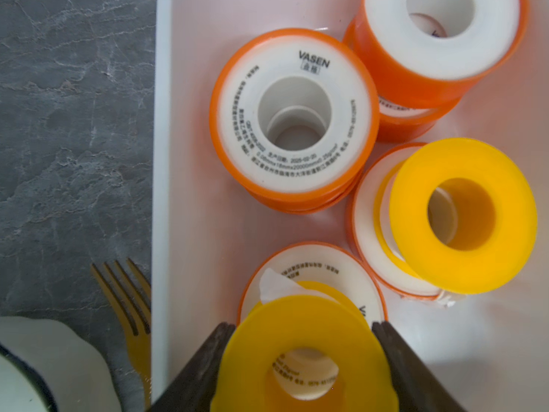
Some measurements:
Between the gold fork and the yellow roll at (472, 265), the nearer to the camera turns out to be the yellow roll.
The span of the yellow roll at (472, 265) from edge to edge is 5.7 centimeters.
